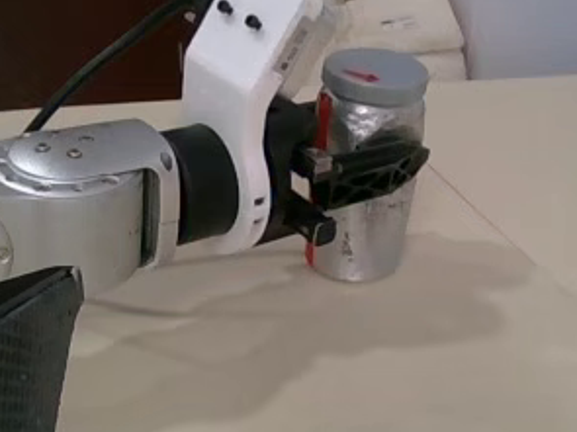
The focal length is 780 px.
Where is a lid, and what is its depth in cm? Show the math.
Pixel: (364, 77)
Opposite edges: (323, 78), (427, 78)
Size in pixels = 427 − 323 = 104 px
True size ≈ 5.2 cm
Depth = focal length × true size ÷ size in pixels = 780 × 5.2 ÷ 104 = 39.0 cm
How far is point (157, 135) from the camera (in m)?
0.29
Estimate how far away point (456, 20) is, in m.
1.05
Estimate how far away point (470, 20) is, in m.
1.04
